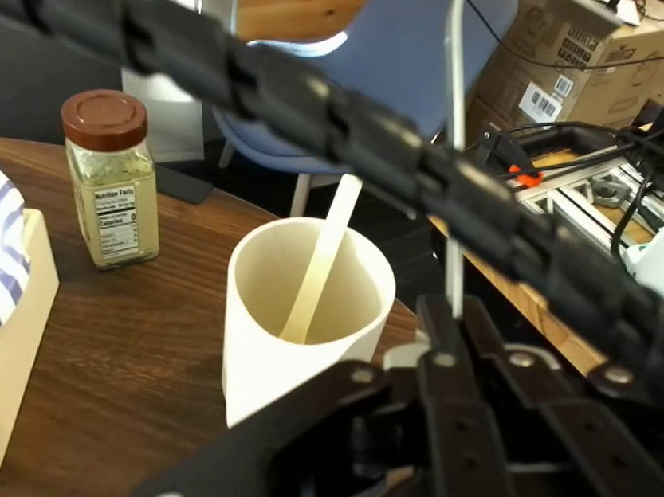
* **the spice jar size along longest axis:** 11.2 cm
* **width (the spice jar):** 4.7 cm
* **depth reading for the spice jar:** 34.7 cm
